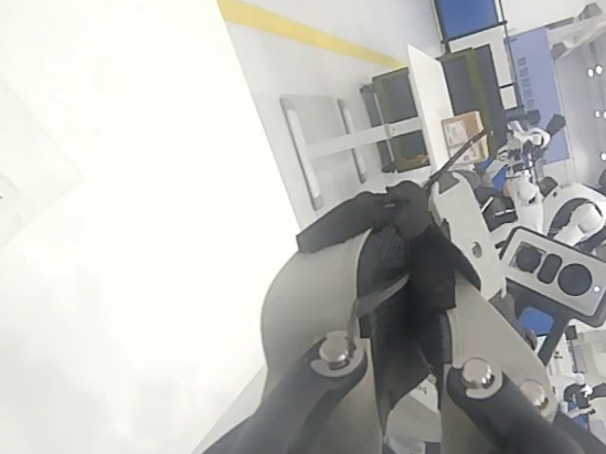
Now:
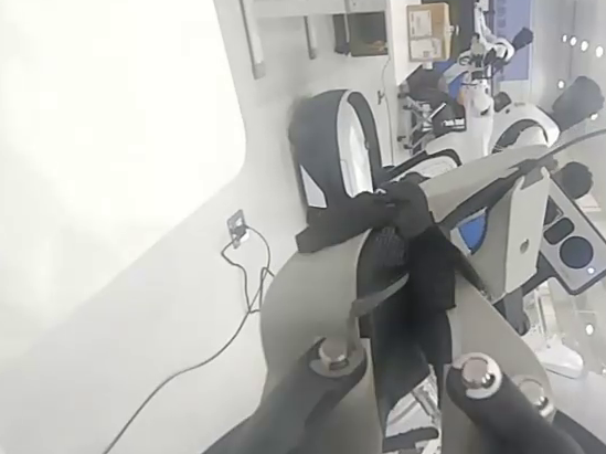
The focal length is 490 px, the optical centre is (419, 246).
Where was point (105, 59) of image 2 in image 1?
[197, 238]
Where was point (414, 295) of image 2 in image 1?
moved
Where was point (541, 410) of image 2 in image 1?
on the gripper
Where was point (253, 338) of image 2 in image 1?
out of view
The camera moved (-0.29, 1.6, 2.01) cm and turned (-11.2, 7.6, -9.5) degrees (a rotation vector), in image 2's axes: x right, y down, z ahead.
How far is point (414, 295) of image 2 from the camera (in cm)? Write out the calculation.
Same point in image 1: it moved, so can't triangulate
Estimated depth: about 13.0 cm
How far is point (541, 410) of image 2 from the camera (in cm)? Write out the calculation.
Same point in image 1: it moves with the camera, so can't triangulate
Estimated depth: about 8.8 cm
